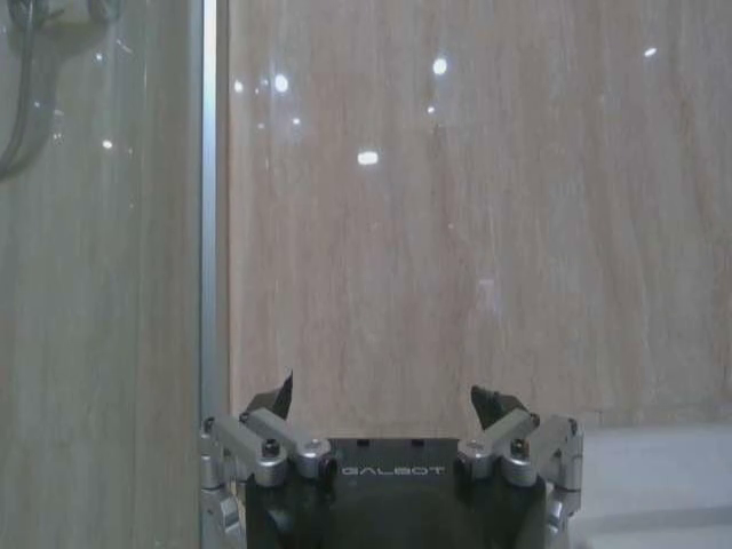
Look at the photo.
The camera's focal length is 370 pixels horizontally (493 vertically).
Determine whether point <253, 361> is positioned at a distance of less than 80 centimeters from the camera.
yes
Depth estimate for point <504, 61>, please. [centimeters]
61.6 centimeters
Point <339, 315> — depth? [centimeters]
56.9 centimeters
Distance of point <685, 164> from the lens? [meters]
0.579 meters
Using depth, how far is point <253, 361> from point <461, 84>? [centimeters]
47.2 centimeters
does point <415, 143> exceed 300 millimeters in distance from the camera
yes
